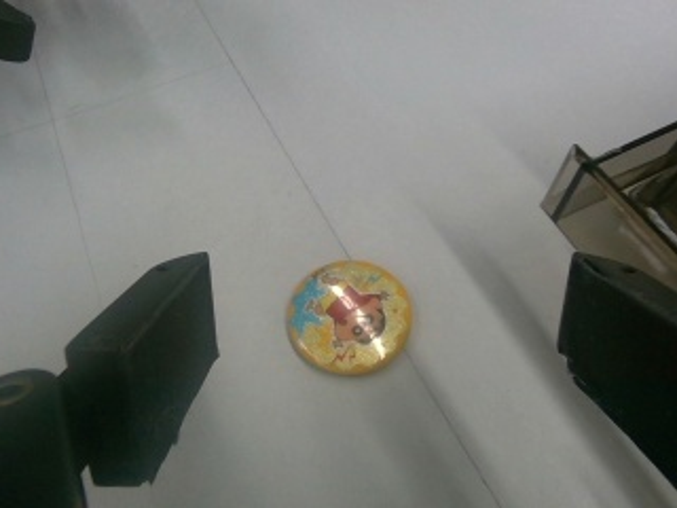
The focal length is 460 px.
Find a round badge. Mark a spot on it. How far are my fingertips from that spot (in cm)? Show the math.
Where the fingertips would meet: pixel (382, 280), depth ≈ 11.2 cm
Round badge: pixel (348, 310), depth ≈ 16.2 cm
Forward = object depth - fingertip depth = 16.2 - 11.2 = 5.0 cm
Right of the fingertips ≈ -0.8 cm
Down from the fingertips ≈ 1.3 cm
Total distance = sqrt(forward^2 + right^2 + down^2) = sqrt(5.0^2 + (-0.8)^2 + 1.3^2) = 5.2 cm
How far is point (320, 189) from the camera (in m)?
0.20
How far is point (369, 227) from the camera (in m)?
0.19
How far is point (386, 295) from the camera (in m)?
0.17
